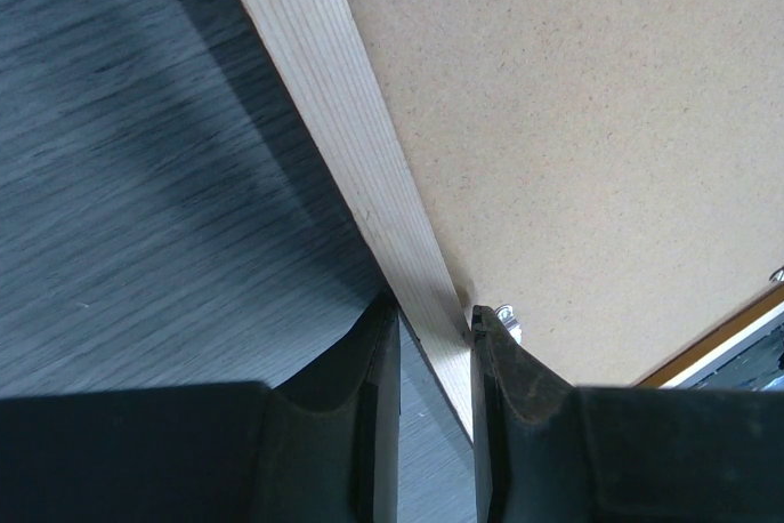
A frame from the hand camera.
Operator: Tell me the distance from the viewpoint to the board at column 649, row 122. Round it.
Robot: 15 cm
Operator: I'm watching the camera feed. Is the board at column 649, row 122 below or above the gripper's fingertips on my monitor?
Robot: above
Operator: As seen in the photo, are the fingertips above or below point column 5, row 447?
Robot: above
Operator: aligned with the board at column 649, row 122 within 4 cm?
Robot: no
